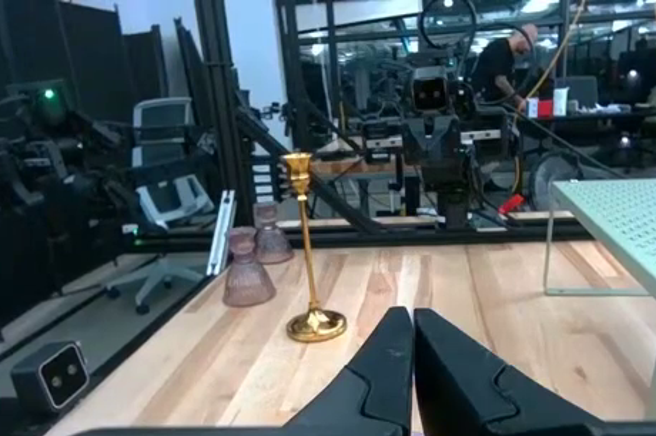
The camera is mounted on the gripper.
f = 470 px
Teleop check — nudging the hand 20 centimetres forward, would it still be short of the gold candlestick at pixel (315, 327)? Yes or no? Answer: Yes
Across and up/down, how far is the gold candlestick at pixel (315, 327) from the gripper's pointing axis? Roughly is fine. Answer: Move the gripper 8 centimetres to the left and 19 centimetres down.
